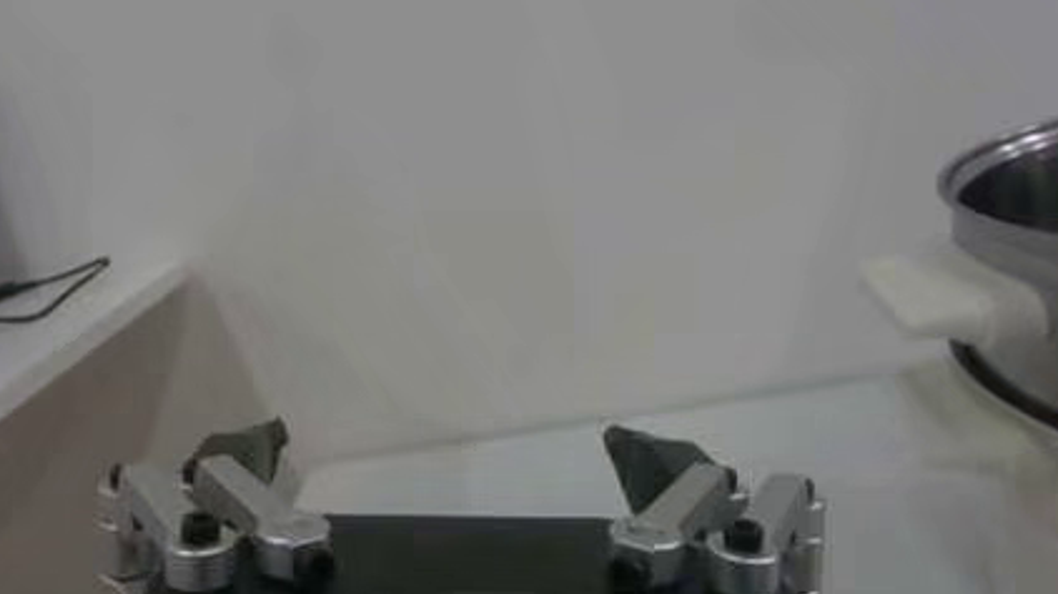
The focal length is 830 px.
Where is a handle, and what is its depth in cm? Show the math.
Position in the image: (946, 294)
Edges: (864, 279), (1046, 311)
Span in the image = √((1046 − 864)² + (311 − 279)²) = 185 px
Actual span ≈ 7.0 cm
Distance from the camera = focal length × actual span ÷ span in the image = 830 × 7.0 ÷ 185 = 31.4 cm
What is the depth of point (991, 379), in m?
0.344
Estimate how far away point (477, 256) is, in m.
0.670
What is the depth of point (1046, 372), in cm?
30.6
